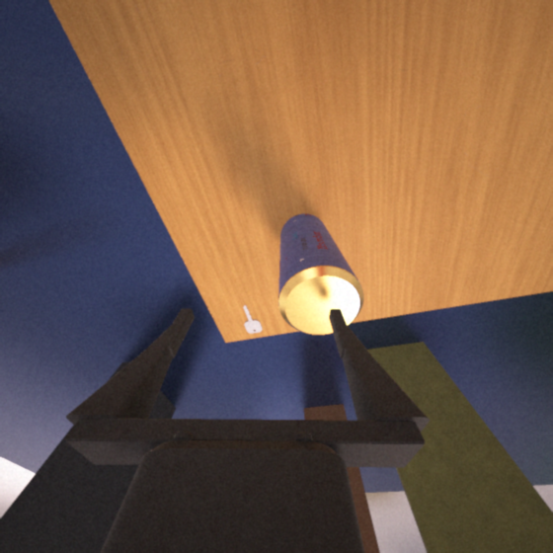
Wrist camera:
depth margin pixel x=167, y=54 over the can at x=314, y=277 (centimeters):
5.3
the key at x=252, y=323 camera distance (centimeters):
30.9
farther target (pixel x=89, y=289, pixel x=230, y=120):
pixel x=89, y=289
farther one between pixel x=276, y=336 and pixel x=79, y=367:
pixel x=79, y=367
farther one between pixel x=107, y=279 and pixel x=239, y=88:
pixel x=107, y=279
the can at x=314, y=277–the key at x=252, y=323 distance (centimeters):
21.3
